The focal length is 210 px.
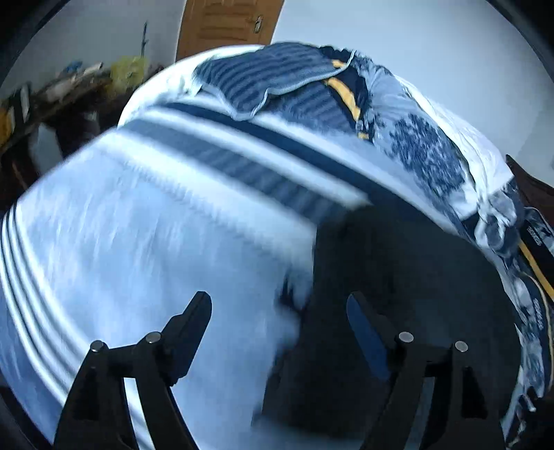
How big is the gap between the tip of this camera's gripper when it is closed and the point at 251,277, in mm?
168

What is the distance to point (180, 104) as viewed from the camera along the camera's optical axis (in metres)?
0.60

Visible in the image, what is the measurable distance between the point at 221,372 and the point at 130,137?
0.60m

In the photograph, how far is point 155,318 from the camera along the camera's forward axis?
22.0cm

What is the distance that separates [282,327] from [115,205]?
350 millimetres

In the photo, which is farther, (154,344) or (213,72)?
(213,72)

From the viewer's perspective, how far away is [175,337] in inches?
2.73

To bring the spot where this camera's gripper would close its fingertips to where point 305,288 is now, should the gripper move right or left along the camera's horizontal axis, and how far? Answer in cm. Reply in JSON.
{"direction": "right", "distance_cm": 4.1}

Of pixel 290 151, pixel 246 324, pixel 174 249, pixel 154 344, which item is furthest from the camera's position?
pixel 290 151

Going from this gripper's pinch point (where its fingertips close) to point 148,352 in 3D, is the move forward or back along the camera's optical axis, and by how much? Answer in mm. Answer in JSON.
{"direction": "back", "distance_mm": 71}

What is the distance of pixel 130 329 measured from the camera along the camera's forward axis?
200mm

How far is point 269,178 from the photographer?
0.44 metres

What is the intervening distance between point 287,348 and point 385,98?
813 millimetres

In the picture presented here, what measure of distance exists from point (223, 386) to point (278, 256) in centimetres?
20.4

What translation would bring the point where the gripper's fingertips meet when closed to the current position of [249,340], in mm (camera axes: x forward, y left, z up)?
(108, 34, -90)

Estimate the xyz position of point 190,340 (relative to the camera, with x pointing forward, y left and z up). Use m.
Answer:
(0.079, 0.037, -0.044)

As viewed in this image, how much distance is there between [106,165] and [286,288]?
0.48m

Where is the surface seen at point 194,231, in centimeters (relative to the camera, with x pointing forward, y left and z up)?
(31.4, 12.8, 1.0)

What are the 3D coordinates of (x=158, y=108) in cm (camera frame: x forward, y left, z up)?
(56.0, 41.8, 46.0)

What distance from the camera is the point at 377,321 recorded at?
8.3 cm

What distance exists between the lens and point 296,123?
602 millimetres

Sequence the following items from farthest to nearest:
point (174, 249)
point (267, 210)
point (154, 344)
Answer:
point (267, 210) > point (174, 249) > point (154, 344)

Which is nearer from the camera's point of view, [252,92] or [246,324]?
[246,324]

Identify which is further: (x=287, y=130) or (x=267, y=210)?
(x=287, y=130)

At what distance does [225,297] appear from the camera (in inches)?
10.44

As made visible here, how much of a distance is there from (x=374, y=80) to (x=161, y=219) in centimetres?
83.2

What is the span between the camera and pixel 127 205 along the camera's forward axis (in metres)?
0.31
